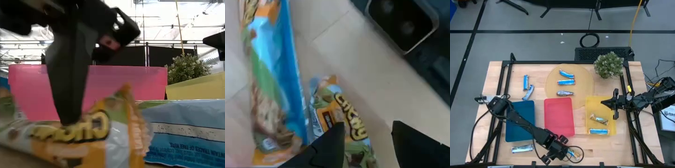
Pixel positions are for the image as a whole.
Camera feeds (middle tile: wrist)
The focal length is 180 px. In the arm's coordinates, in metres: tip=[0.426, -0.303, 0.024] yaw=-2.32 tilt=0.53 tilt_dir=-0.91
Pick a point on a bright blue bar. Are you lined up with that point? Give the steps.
Bright blue bar: pixel (273, 76)
Going straight down, the gripper lands at: (364, 127)
Gap right in the image: about -0.056 m
Gap up in the image: about 0.029 m
Image right, in the arm's axes = (cos(yaw), sin(yaw)) = (cos(-2.32), sin(-2.32)) = (-0.681, -0.732)
Image up, in the arm's axes = (-sin(yaw), cos(yaw)) = (0.732, -0.681)
Move = gap right * image right + gap up * image up = -0.056 * (-0.681, -0.732) + 0.029 * (0.732, -0.681) = (0.059, 0.021) m
New position = tip + move = (0.426, -0.303) + (0.059, 0.021) = (0.485, -0.282) m
Distance to move = sqrt(0.059^2 + 0.021^2) = 0.063 m
Lined up (within 0.02 m)? 0.063 >= 0.02, so no
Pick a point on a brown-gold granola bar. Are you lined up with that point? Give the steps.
Brown-gold granola bar: pixel (349, 132)
Going straight down, the gripper lands at: (364, 127)
Gap right in the image: about -0.009 m
Gap up in the image: about -0.003 m
Image right, in the arm's axes = (cos(yaw), sin(yaw)) = (cos(-2.32), sin(-2.32)) = (-0.681, -0.732)
Image up, in the arm's axes = (-sin(yaw), cos(yaw)) = (0.732, -0.681)
Move = gap right * image right + gap up * image up = -0.009 * (-0.681, -0.732) + (-0.003) * (0.732, -0.681) = (0.004, 0.009) m
New position = tip + move = (0.426, -0.303) + (0.004, 0.009) = (0.430, -0.294) m
Distance to move = sqrt(0.004^2 + 0.009^2) = 0.010 m
Lined up (within 0.02 m)? 0.010 < 0.02, so yes
